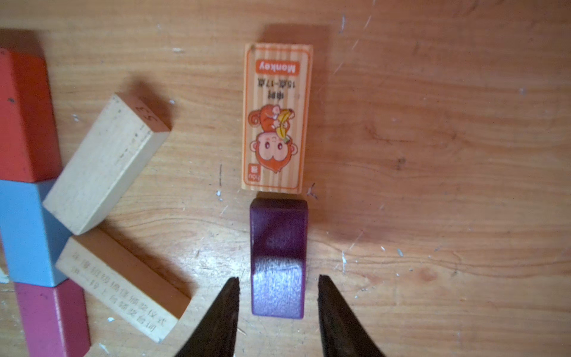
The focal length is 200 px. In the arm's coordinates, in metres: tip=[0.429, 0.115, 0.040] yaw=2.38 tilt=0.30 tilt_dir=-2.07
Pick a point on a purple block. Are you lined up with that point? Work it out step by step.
Purple block: pixel (277, 256)
Going straight down, the gripper lands at: (281, 284)
Error right in the picture: about -0.002 m
Error up in the picture: about 0.013 m
Picture right, in the arm's axes = (cos(yaw), sin(yaw)) = (cos(2.38), sin(2.38)) = (-0.724, 0.690)
Picture up, in the arm's axes = (-sin(yaw), cos(yaw)) = (-0.690, -0.724)
Move = error right * picture right + error up * picture up = -0.002 * (-0.724, 0.690) + 0.013 * (-0.690, -0.724) = (-0.008, -0.011) m
New position = tip + move = (0.429, 0.115) + (-0.008, -0.011) = (0.421, 0.104) m
Length of the move = sqrt((-0.008)^2 + (-0.011)^2) = 0.014 m
Lined up (within 0.02 m)? 0.014 < 0.02, so yes
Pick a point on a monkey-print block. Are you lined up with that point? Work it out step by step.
Monkey-print block: pixel (277, 117)
Going straight down, the gripper lands at: (281, 284)
Error right in the picture: about -0.002 m
Error up in the picture: about 0.074 m
Picture right, in the arm's axes = (cos(yaw), sin(yaw)) = (cos(2.38), sin(2.38)) = (-0.724, 0.690)
Picture up, in the arm's axes = (-sin(yaw), cos(yaw)) = (-0.690, -0.724)
Move = error right * picture right + error up * picture up = -0.002 * (-0.724, 0.690) + 0.074 * (-0.690, -0.724) = (-0.050, -0.055) m
New position = tip + move = (0.429, 0.115) + (-0.050, -0.055) = (0.379, 0.060) m
Length of the move = sqrt((-0.050)^2 + (-0.055)^2) = 0.074 m
Lined up (within 0.02 m)? 0.074 >= 0.02, so no
